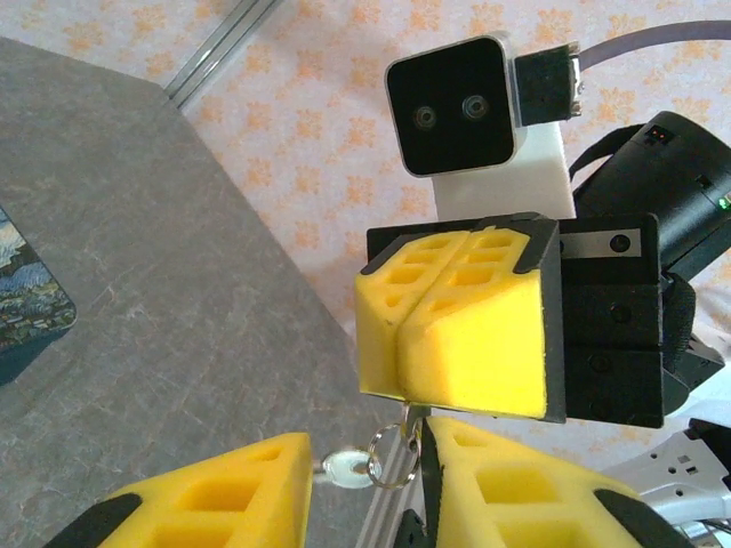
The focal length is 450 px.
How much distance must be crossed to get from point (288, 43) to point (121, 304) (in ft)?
1.75

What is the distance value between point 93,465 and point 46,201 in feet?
0.84

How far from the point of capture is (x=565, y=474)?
6.8cm

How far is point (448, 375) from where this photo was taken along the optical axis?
93 mm

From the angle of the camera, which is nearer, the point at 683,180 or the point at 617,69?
the point at 683,180

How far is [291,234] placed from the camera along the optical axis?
2.637 ft

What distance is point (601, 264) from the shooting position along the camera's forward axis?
0.493 feet

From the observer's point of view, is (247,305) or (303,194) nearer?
(247,305)

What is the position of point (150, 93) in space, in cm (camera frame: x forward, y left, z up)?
(72.1, 34.0, 29.5)

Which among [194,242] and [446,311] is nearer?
[446,311]

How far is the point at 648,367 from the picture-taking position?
5.35 inches

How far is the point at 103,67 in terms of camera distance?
2.147 feet

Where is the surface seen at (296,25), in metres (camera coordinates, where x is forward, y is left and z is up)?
(0.734, 0.105, 0.410)

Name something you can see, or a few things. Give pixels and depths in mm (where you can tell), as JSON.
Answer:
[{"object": "table", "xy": [171, 285], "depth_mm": 492}, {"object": "key", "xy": [346, 466]}, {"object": "small split ring", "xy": [395, 441]}]

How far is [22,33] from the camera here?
0.53m

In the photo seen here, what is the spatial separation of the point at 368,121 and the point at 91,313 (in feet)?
1.66

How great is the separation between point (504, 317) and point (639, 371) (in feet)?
0.23

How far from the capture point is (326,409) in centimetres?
58.3
